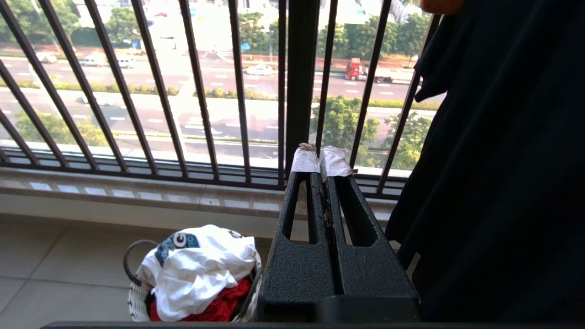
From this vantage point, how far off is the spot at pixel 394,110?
0.966 m
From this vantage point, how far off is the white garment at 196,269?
0.824 m
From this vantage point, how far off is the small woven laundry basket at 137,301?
0.882 m
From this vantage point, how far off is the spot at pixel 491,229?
0.414 m
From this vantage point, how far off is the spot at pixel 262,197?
1.224 m
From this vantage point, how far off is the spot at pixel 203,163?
1.233 m
